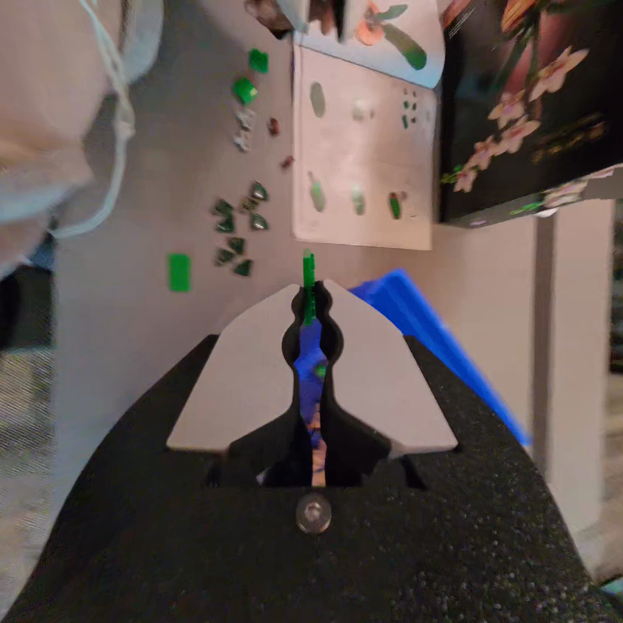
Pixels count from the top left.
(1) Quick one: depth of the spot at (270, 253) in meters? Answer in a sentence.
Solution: The spot at (270, 253) sits about 0.29m away.
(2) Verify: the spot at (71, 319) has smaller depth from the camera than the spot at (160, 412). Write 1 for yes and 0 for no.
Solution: 0
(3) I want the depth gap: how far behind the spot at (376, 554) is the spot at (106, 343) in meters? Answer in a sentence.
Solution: That's about 0.20m.
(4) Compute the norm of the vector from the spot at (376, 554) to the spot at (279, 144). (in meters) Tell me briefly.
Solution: About 0.32m apart.
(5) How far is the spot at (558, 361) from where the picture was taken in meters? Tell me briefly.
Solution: 0.45m from the camera.
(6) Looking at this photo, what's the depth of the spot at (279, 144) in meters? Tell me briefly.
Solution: Somewhere near 0.29m.
